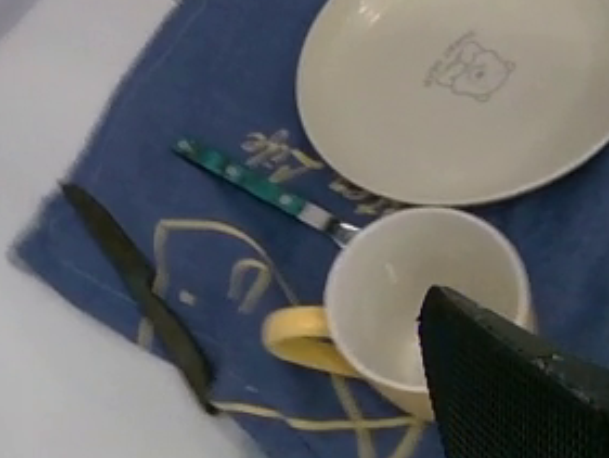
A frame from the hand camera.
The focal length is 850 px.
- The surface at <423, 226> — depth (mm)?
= 381
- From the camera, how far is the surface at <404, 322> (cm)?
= 40.8
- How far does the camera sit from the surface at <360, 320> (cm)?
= 38.4
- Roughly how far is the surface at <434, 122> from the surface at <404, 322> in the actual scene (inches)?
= 5.7
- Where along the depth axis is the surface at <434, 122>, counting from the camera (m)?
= 0.504
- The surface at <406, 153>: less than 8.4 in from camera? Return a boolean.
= false
